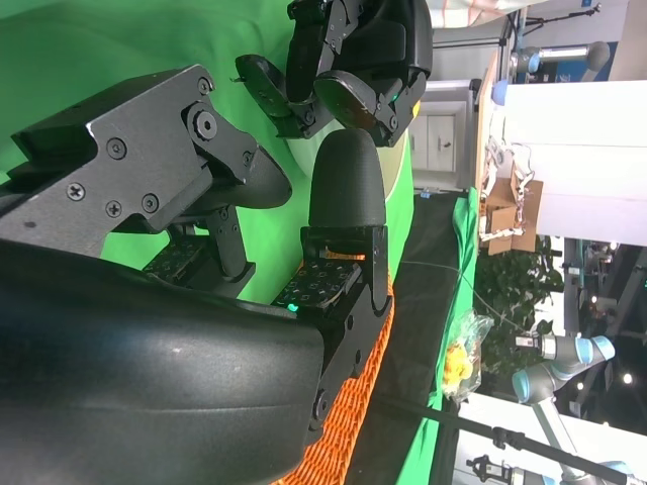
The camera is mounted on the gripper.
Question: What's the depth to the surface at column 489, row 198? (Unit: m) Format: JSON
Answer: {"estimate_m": 2.234}

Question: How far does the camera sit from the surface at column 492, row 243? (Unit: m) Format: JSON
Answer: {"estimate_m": 2.349}

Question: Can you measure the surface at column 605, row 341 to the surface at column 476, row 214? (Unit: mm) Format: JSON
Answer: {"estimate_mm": 546}

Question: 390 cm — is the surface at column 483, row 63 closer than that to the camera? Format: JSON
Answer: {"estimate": true}

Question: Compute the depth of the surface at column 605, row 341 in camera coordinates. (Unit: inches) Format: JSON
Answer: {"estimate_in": 46.8}

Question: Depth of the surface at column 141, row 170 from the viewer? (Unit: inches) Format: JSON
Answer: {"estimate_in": 3.7}

